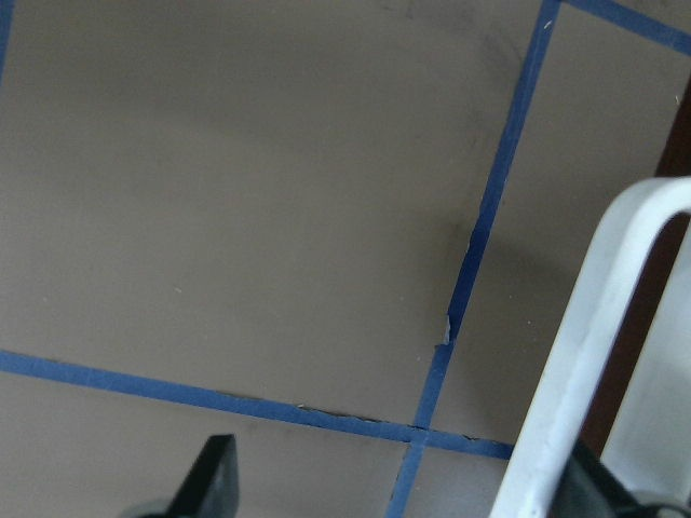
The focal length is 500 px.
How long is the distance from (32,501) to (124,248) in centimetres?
13.9

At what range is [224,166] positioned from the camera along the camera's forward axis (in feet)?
0.78

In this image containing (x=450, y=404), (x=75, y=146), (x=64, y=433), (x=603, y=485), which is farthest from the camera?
(x=450, y=404)

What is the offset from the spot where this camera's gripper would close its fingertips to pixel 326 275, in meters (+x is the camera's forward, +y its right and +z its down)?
(0.097, -0.024, -0.050)

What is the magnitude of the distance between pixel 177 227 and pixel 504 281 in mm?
174

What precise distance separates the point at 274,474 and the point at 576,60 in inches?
10.72

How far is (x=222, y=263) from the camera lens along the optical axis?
0.25 m

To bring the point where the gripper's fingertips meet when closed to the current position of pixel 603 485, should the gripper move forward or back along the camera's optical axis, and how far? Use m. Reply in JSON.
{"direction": "back", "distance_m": 0.046}

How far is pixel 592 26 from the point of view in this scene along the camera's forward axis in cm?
25.8

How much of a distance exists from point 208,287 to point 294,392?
72mm

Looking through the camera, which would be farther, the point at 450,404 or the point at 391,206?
the point at 450,404

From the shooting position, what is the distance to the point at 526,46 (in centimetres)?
25.4

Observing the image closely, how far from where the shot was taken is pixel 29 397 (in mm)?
241

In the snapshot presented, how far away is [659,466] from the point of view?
174mm

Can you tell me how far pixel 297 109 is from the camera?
0.786 feet

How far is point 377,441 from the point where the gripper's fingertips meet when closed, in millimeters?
128

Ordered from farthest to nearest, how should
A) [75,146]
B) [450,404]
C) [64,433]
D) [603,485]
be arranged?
[450,404]
[64,433]
[75,146]
[603,485]

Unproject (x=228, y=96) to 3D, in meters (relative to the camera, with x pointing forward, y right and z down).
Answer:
(0.233, -0.058, -0.074)

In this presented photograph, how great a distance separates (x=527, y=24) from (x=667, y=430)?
196 millimetres

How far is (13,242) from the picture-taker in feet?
0.75

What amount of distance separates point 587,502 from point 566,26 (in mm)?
230

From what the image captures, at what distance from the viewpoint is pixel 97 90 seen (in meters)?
0.22

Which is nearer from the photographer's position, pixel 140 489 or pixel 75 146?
pixel 75 146

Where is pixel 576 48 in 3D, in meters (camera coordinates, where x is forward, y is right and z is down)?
(0.258, 0.116, -0.108)

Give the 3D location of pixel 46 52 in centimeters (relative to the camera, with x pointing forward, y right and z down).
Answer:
(21.7, -13.3, -8.9)

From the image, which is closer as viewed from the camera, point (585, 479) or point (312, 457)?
point (585, 479)

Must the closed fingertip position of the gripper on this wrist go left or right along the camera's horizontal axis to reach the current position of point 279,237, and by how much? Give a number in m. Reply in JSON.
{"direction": "left", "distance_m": 0.047}
